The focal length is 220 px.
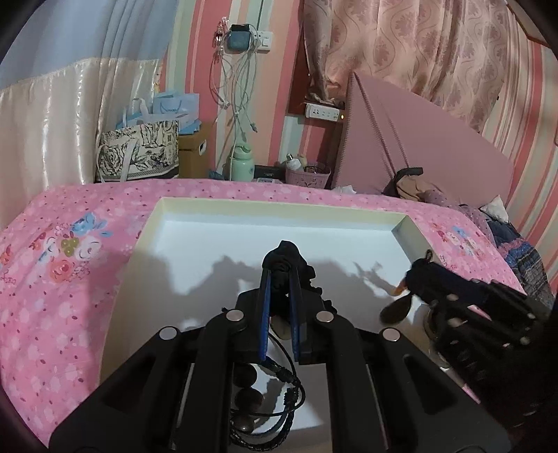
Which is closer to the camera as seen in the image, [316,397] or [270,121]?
[316,397]

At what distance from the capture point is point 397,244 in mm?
264

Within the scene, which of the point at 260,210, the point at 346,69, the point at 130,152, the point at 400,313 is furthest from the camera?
the point at 346,69

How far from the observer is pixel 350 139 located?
0.783m

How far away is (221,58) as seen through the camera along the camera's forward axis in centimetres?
64.1

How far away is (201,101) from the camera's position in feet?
2.436

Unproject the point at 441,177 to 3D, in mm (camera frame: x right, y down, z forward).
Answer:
(899, -250, 925)

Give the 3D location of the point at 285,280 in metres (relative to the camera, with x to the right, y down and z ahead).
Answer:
(0.004, 0.029, 0.105)

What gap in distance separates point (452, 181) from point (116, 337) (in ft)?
4.768

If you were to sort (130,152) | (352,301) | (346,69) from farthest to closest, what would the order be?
1. (346,69)
2. (130,152)
3. (352,301)

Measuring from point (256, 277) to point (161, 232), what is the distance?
0.116 meters

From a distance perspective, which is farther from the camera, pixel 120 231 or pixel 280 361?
pixel 120 231

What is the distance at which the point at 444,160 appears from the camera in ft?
2.896

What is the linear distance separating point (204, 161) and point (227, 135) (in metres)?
0.165

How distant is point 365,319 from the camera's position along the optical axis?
17.4 cm

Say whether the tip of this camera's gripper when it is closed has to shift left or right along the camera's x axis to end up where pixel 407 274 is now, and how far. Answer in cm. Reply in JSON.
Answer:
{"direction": "right", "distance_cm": 9.7}

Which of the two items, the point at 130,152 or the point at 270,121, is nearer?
the point at 130,152

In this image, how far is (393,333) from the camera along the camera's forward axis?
59 mm

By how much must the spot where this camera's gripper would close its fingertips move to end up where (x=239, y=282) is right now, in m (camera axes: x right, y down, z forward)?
(-0.036, 0.020, 0.058)

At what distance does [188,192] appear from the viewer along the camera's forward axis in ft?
0.914

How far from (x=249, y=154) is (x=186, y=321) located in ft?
2.591

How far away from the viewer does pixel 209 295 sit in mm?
171

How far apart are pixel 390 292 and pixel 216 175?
0.884m

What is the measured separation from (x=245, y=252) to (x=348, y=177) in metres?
0.766

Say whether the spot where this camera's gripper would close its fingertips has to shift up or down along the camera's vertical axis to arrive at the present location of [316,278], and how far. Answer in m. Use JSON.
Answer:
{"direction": "down", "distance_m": 0.020}

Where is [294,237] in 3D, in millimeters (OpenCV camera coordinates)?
(17, 17, 244)

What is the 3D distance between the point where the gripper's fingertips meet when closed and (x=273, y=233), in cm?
11.5
